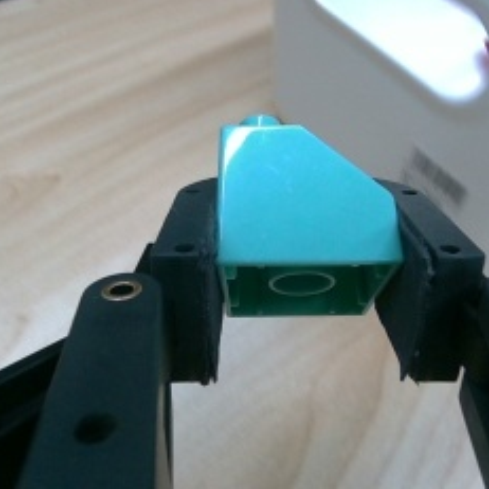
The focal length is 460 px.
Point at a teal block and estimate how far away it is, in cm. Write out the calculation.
Location: (310, 252)
Edges: (219, 214), (396, 214)
Apparent size = 396 - 219 = 177 px
True size ≈ 3.0 cm
Distance = focal length * true size / apparent size = 460 * 3.0 / 177 = 7.8 cm
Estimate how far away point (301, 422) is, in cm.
16.6
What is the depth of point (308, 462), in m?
0.158
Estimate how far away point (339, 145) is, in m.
0.208
